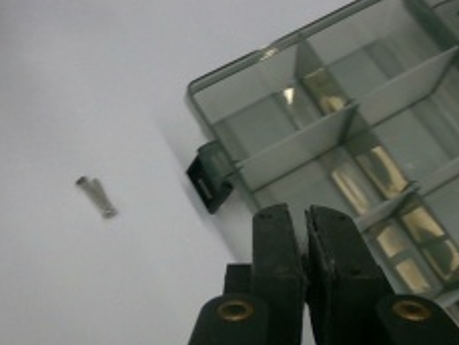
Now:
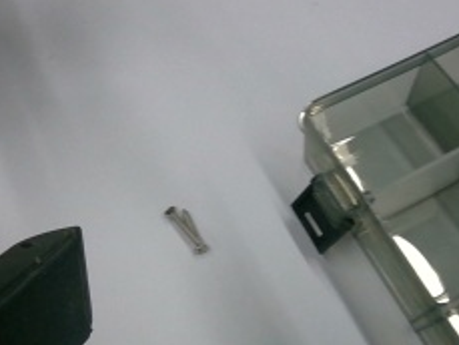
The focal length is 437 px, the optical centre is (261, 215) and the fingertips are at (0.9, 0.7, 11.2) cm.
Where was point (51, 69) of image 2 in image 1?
out of view
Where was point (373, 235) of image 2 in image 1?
[245, 198]
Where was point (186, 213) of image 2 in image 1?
[96, 182]
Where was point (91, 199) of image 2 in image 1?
[7, 173]
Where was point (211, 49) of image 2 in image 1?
[120, 27]
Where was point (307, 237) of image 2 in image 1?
[200, 200]
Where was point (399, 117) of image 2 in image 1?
[289, 89]
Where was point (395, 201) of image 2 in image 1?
[272, 166]
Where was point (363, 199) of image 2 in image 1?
[235, 167]
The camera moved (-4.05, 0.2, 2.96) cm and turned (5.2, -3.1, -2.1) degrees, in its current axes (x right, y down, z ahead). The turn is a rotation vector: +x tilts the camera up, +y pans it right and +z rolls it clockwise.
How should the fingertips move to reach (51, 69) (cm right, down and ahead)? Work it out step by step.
In image 1: out of view, so can't triangulate
Depth ~ 25.7 cm
Right of the camera ~ -12.5 cm
Down from the camera ~ -8.7 cm
Offset = (right, down, depth) - fingertips = (-12.5, -8.7, 25.7) - (0.9, 0.7, 11.2) = (-13.4, -9.4, 14.5) cm
Would closing now pinch that exact spot? no
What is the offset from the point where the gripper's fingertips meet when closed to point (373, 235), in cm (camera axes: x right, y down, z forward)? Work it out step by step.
In image 1: (245, 198)
Lens distortion: small
With the camera's turn undone = (245, 198) rotated by (-5.2, 3.1, 2.1) degrees = (269, 238)
Disparity in x = 269 - 373 = -104 px
Pixels from centre = 269 - 261 = 8 px
Depth = (focal length * move right - pixels from centre * move ahead) / disparity = (437 * (-4.05) - 8 * 2.96) / (-104) = (-1769.85 - 23.68) / (-104) = -1793.53 / (-104) = 17.2 cm
Right of the camera = (x - centre x) * depth / focal length = (373 - 261) * 17.2 / 437 = 4.4 cm
Down from the camera = (y - centre y) * depth / focal length = (235 - 215) * 17.2 / 437 = 0.8 cm
Offset = (right, down, depth) - fingertips = (4.4, 0.8, 17.2) - (0.9, 0.7, 11.2) = (3.5, 0.1, 6.0) cm
Would closing now pinch that exact spot? no
